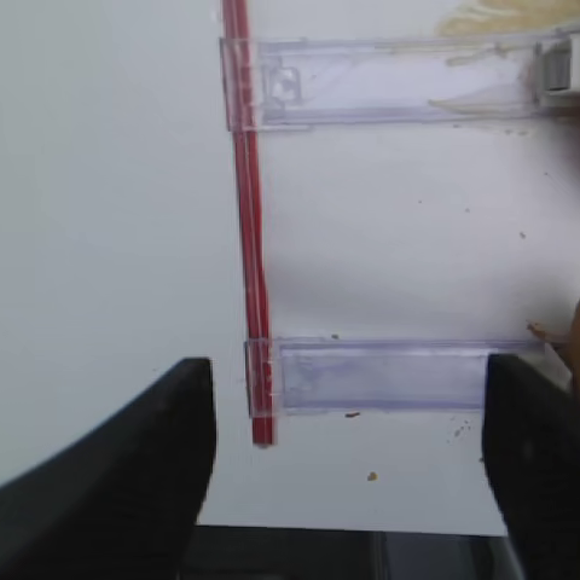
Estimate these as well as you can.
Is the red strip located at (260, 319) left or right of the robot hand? Easy: left.
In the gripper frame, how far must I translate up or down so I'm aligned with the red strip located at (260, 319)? You'd move 0.059 metres down.
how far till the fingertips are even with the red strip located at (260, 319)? Looks like 0.153 metres.
